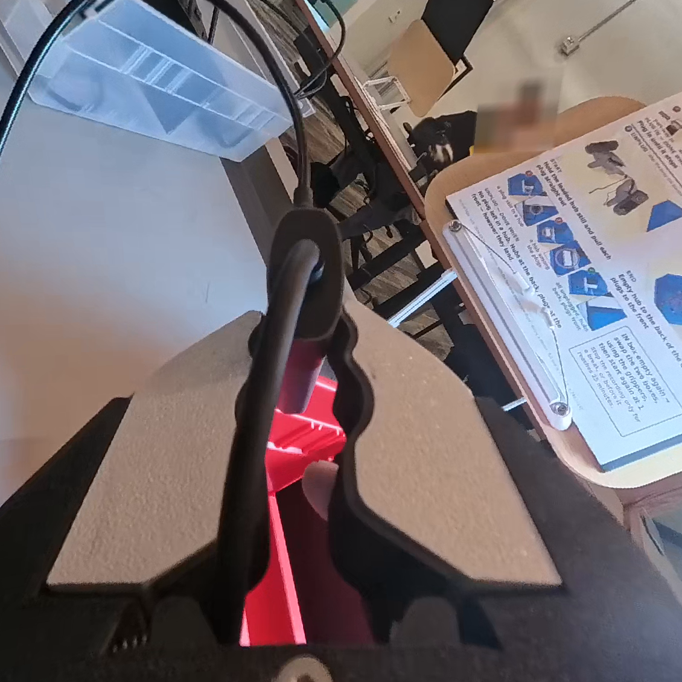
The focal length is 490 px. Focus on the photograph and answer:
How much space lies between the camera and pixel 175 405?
0.296ft

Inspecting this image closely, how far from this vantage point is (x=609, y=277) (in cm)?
45.5

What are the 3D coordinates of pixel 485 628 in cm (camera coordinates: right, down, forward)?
(1.7, 3.5, 6.1)

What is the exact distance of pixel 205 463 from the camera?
0.078 metres

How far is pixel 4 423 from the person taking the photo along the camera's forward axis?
19.4cm

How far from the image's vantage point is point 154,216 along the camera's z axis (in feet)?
1.190

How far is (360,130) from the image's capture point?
2008mm

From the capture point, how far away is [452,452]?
84 mm

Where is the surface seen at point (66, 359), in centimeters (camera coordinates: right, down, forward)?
(-14.0, 1.0, 23.5)

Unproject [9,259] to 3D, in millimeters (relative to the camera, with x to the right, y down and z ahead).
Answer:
(-171, -41, 237)

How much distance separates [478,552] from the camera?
0.223 feet

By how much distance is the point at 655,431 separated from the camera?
0.412m
